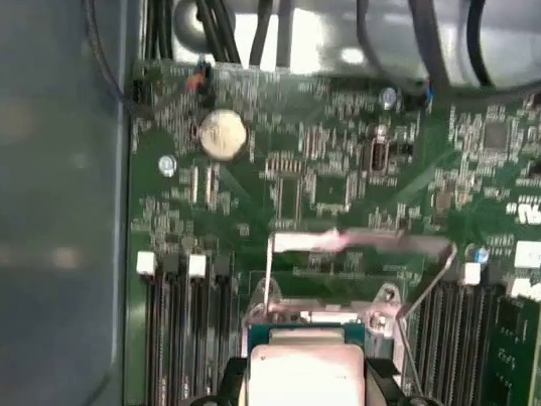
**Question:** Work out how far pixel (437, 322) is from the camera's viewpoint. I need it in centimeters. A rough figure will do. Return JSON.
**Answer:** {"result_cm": 18}

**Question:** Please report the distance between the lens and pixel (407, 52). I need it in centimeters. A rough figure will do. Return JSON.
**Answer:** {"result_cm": 19}

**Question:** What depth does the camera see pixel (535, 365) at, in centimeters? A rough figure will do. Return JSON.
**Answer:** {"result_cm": 15}

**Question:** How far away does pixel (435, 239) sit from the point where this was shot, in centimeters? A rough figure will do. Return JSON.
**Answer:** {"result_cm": 18}

